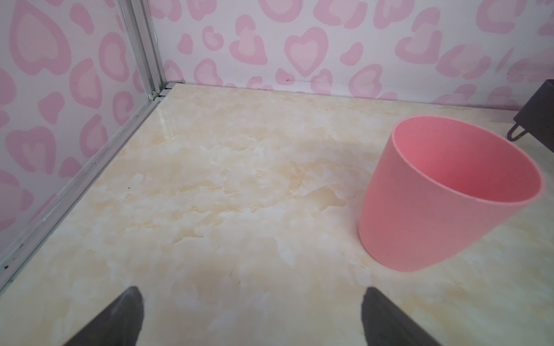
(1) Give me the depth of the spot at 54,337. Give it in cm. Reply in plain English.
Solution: The z-distance from the camera to the spot at 54,337 is 14.9 cm.
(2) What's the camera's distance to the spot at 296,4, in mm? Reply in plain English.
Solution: Seen from the camera, the spot at 296,4 lies at a depth of 364 mm.
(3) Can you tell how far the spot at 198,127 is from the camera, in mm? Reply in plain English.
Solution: The camera sees the spot at 198,127 at a depth of 328 mm.
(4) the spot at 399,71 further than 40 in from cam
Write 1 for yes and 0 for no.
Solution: 0
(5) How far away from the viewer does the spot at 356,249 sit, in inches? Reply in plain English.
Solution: The distance between the lens and the spot at 356,249 is 8.8 in.
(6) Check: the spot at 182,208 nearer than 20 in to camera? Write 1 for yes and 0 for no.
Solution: 1
